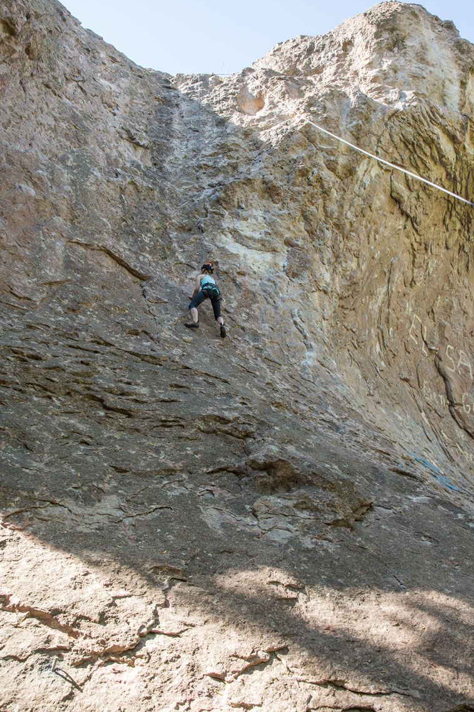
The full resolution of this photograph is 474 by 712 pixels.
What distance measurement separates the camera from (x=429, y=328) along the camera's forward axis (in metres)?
11.9

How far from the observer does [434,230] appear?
1182 centimetres

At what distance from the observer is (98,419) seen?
454 centimetres

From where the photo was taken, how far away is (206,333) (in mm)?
7117

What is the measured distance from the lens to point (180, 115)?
35.3 ft

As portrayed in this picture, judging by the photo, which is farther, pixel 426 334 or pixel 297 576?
pixel 426 334

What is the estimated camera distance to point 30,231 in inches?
256

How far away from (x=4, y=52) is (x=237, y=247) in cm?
411

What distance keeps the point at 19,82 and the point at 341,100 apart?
572 centimetres

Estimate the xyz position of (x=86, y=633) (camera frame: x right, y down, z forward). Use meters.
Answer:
(-0.66, 1.22, 2.44)

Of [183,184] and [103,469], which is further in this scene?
[183,184]

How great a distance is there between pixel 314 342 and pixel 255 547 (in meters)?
5.00

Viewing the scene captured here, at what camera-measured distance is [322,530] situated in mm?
3875

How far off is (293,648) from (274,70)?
37.9ft

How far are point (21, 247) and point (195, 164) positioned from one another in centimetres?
445

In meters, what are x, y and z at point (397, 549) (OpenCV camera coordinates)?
(1.13, 1.36, 3.90)

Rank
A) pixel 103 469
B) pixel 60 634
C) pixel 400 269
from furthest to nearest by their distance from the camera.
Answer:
pixel 400 269 > pixel 103 469 > pixel 60 634

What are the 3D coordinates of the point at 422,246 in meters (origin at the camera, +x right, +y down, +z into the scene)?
(3.87, -2.28, 11.54)

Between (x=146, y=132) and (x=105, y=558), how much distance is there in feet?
28.2

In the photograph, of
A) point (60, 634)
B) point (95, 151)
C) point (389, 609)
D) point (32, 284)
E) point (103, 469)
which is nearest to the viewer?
point (60, 634)

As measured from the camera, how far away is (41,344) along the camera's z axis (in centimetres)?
519

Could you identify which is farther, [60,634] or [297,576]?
[297,576]

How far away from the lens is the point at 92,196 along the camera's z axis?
767cm
